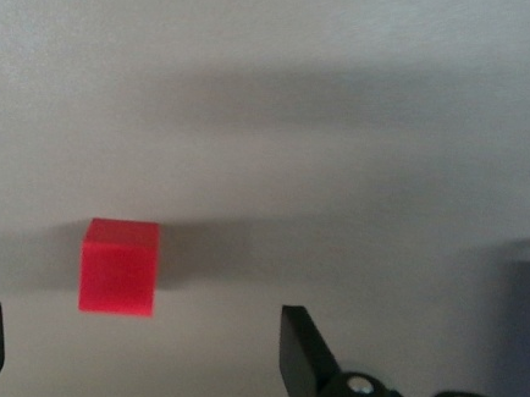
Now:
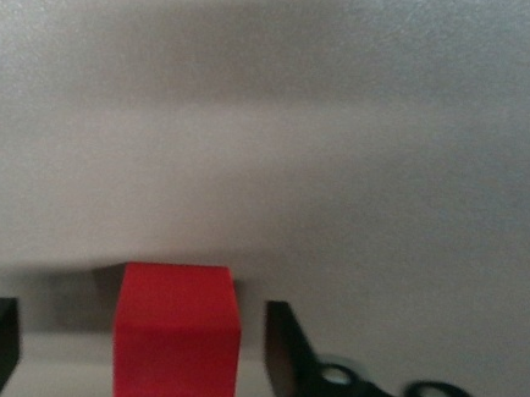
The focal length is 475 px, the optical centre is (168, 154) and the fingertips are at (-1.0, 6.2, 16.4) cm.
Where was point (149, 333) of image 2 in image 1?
[103, 253]
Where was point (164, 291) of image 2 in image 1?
[114, 231]
